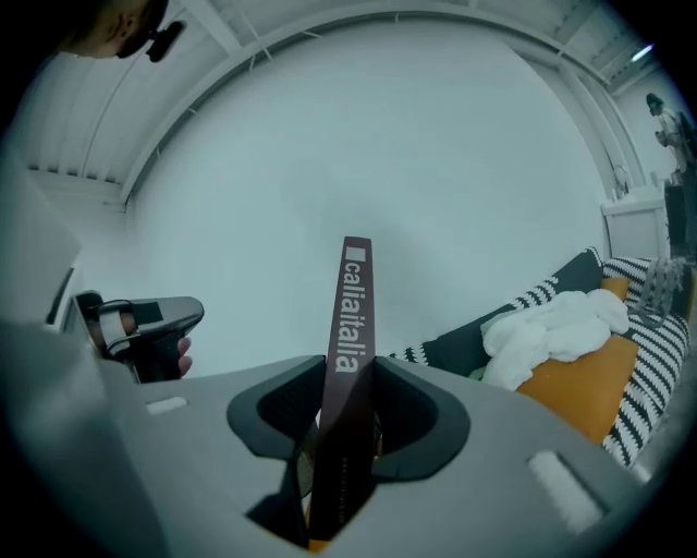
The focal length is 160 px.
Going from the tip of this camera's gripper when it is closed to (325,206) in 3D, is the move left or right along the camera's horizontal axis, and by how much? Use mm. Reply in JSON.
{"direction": "left", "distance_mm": 94}

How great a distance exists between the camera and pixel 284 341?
662 mm

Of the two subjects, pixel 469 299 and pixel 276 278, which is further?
pixel 276 278

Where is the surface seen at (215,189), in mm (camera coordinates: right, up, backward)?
(-719, 452, -660)

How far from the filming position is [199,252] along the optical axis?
706 millimetres

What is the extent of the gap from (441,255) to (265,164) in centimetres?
83.1

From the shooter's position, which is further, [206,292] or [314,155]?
[206,292]

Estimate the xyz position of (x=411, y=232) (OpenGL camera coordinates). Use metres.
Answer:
(0.207, 0.149, -0.552)

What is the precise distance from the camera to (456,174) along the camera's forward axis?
50.8 centimetres

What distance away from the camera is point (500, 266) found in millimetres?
511

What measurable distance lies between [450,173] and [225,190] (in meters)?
1.008

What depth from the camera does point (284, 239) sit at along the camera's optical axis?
2.040 ft

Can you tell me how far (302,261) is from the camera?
0.618m

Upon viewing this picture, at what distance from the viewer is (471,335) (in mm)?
503

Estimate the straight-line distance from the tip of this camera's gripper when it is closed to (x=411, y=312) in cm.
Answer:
52.3

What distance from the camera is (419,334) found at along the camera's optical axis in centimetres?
57.4

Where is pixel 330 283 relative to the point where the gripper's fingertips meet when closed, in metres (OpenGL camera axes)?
(-0.073, 0.021, -0.502)

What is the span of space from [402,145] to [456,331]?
0.739 m

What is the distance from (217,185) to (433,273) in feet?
3.609

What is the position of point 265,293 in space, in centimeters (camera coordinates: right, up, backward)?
(-37.2, -7.9, -65.6)

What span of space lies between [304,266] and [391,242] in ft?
1.102

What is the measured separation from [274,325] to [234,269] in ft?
1.057

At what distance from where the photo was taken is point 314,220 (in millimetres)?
598

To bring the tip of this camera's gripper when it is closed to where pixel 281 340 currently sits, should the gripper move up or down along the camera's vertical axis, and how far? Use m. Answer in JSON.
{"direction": "down", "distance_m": 0.234}

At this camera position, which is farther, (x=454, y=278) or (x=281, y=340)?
(x=281, y=340)

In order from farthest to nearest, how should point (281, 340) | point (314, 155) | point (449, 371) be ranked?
1. point (281, 340)
2. point (314, 155)
3. point (449, 371)

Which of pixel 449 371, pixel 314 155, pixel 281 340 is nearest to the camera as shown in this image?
pixel 449 371
